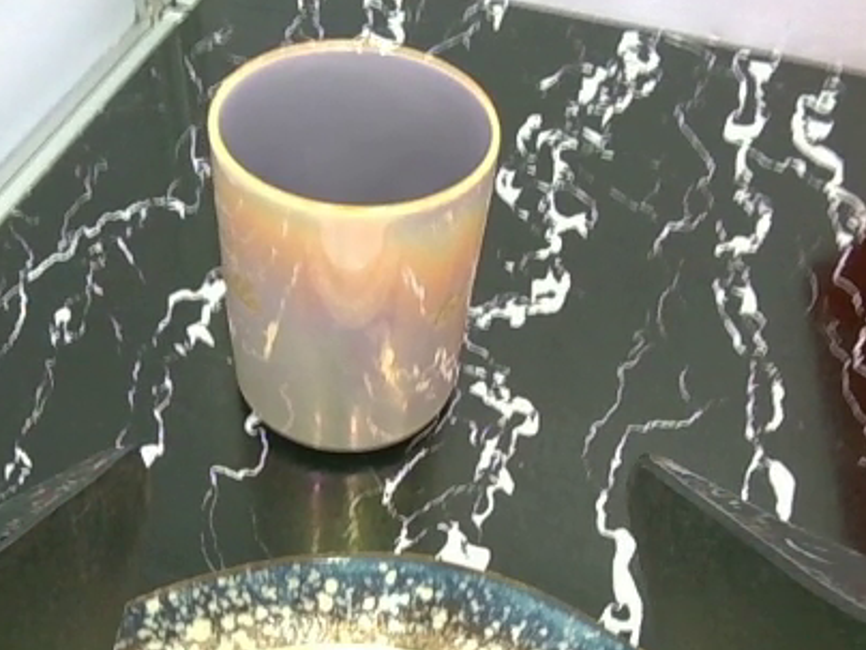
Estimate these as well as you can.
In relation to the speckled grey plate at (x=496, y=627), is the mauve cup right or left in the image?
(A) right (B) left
(B) left
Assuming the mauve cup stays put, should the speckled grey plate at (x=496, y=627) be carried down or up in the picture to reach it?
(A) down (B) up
(B) up
